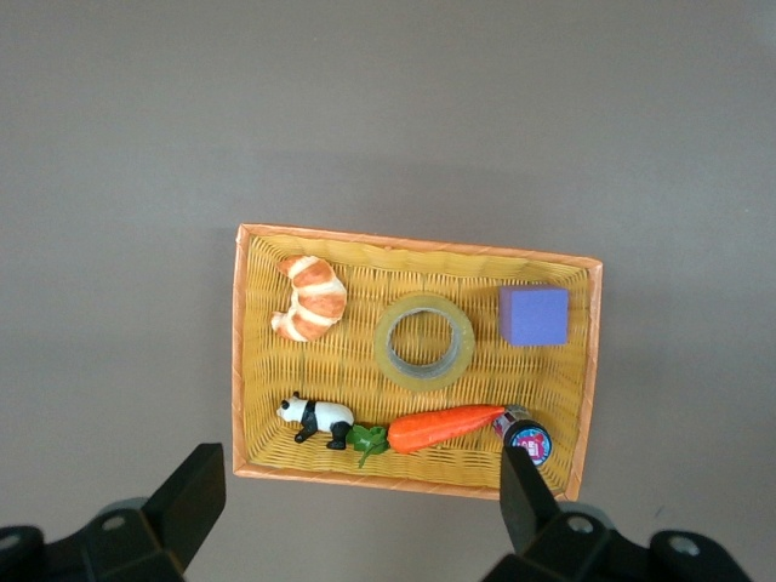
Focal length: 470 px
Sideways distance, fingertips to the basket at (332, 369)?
Left by 6.3 centimeters.
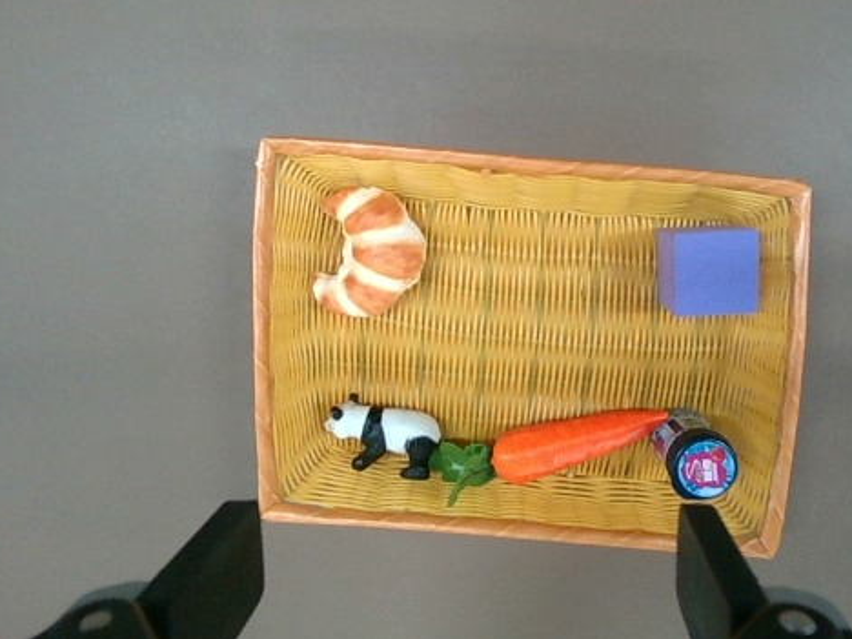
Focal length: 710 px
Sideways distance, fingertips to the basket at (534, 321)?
Right by 2.6 centimeters.
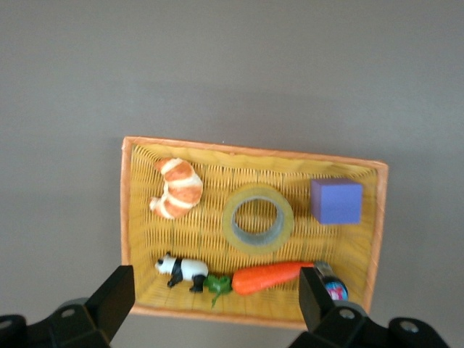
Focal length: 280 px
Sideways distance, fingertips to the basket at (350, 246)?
Right by 20.7 centimeters.
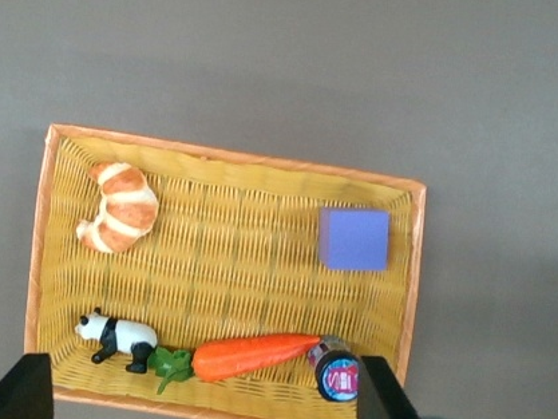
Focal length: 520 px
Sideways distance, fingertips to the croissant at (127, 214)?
Left by 10.4 centimeters.
